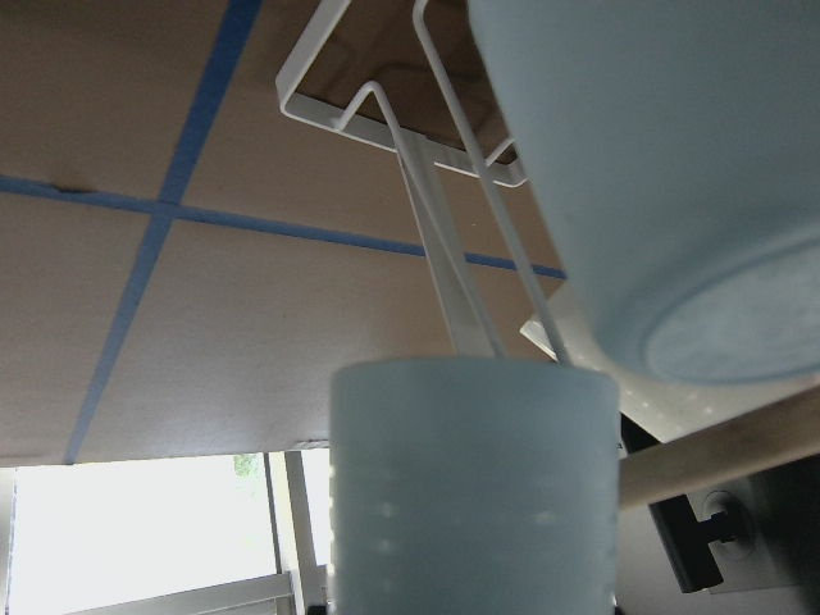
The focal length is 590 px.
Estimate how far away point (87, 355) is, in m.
0.380
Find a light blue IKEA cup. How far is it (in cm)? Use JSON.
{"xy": [474, 467], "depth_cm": 9.9}
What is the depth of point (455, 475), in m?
0.099
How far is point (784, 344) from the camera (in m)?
0.090
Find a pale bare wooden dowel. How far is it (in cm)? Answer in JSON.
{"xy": [778, 434], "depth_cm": 13.2}
